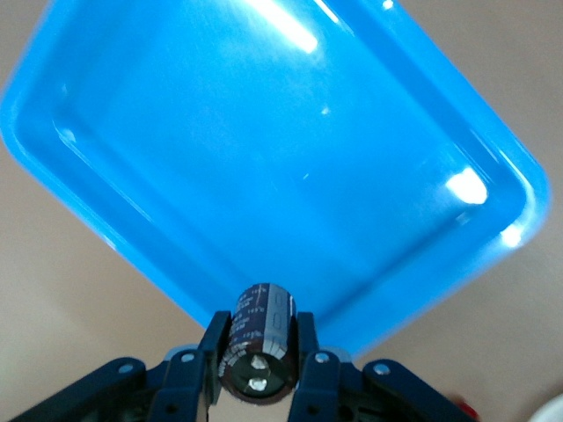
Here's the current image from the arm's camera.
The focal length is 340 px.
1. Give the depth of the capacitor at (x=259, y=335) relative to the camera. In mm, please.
Estimated at 125 mm.
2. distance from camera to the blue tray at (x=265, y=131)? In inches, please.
10.2 in.
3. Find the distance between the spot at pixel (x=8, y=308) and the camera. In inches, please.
Approximately 14.0 in.
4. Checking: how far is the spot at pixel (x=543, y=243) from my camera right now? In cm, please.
Close to 25.7 cm.
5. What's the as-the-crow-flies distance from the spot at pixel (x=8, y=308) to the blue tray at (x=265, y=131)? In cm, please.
Estimated: 33.5 cm.
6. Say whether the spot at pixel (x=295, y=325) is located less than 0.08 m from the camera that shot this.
no
